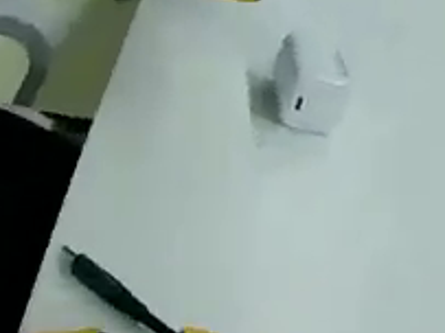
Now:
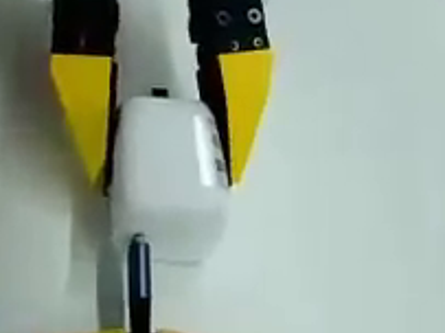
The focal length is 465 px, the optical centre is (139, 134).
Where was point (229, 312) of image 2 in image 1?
[330, 174]
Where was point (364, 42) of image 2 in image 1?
[421, 60]
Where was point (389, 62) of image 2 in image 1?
[437, 75]
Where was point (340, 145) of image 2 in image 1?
[400, 111]
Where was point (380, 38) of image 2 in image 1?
[432, 60]
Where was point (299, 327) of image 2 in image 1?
[374, 194]
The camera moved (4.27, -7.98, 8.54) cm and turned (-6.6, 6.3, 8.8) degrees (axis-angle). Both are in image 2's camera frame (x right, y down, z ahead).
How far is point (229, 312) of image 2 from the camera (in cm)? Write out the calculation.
Match in image 1: (330, 174)
Lens distortion: too large to triangulate
Depth ≈ 14.9 cm
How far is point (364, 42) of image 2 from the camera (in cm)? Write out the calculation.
Match in image 1: (421, 60)
Lens distortion: too large to triangulate
Depth ≈ 28.4 cm
